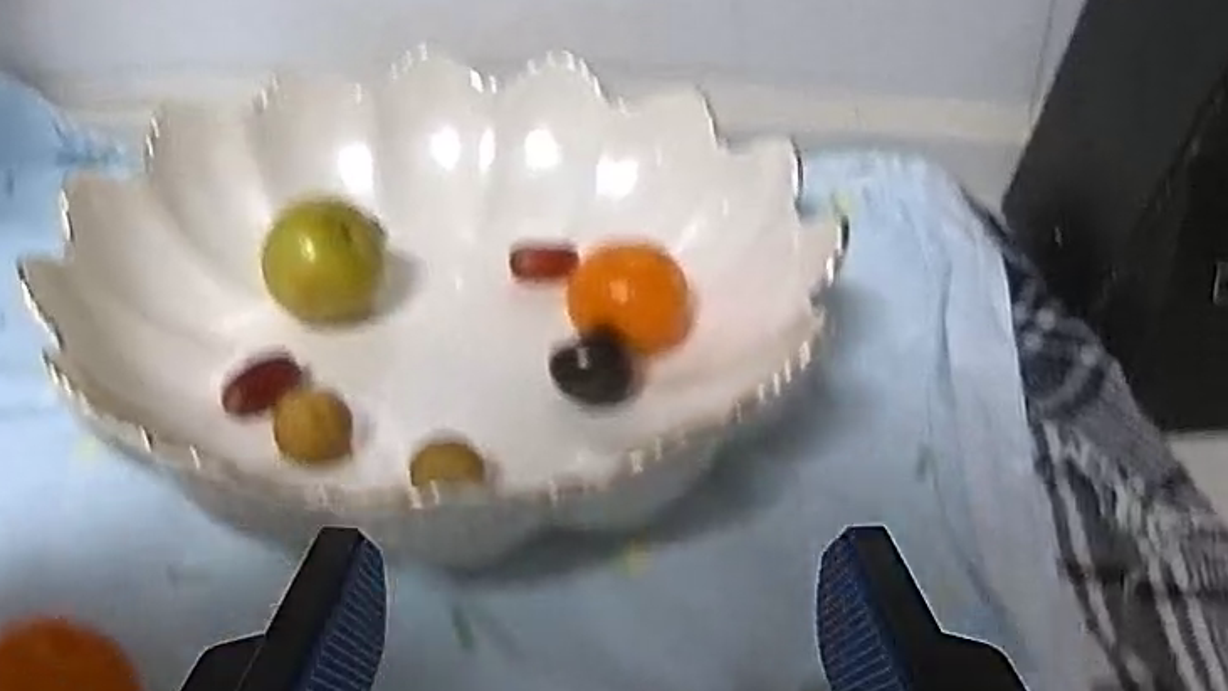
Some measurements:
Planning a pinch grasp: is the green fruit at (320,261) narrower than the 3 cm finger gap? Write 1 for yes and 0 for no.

0

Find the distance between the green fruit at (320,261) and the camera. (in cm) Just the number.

37.0

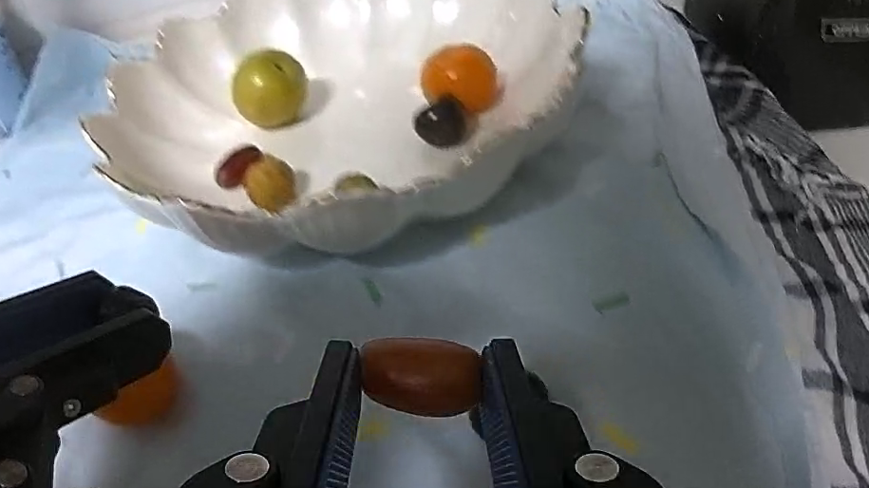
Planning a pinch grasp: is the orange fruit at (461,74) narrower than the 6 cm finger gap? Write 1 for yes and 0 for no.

1

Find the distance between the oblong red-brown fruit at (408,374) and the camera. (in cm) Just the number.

11.7

